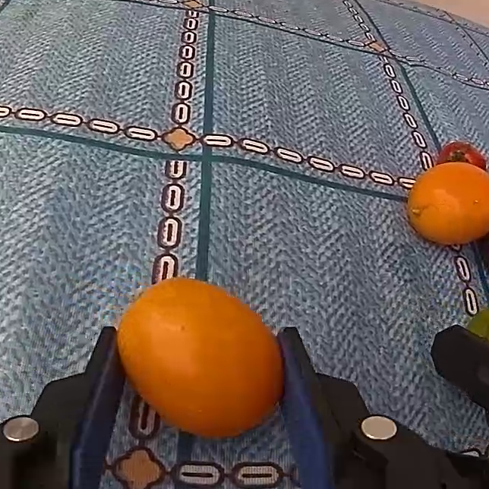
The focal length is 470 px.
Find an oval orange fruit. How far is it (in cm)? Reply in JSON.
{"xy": [200, 367], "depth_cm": 10.1}
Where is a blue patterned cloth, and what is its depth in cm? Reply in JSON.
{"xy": [19, 220], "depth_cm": 15.4}
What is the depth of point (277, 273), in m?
0.16
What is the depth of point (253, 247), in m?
0.16
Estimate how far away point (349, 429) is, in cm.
8.0
